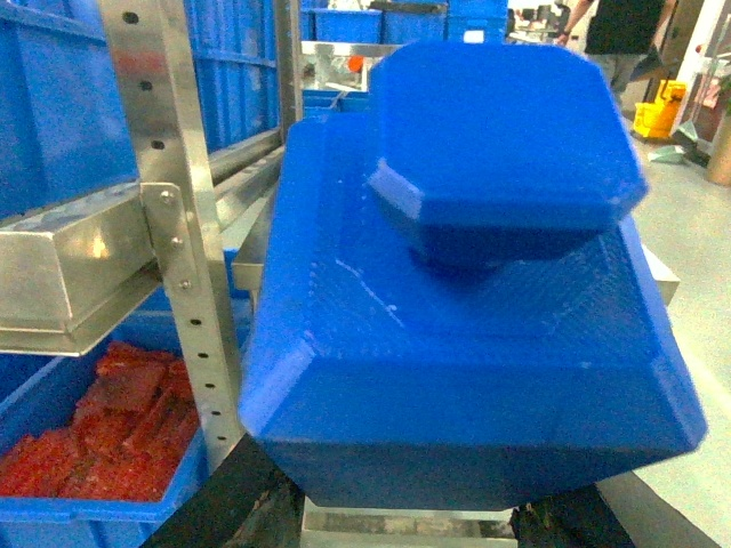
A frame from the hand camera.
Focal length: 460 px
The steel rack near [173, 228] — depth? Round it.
It's 45 centimeters away.
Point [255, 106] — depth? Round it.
It's 96 centimeters away.
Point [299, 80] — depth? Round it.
It's 101 centimeters away.
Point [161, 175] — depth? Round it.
It's 42 centimeters away.
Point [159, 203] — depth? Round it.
It's 44 centimeters away.
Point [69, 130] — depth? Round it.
It's 46 centimeters away.
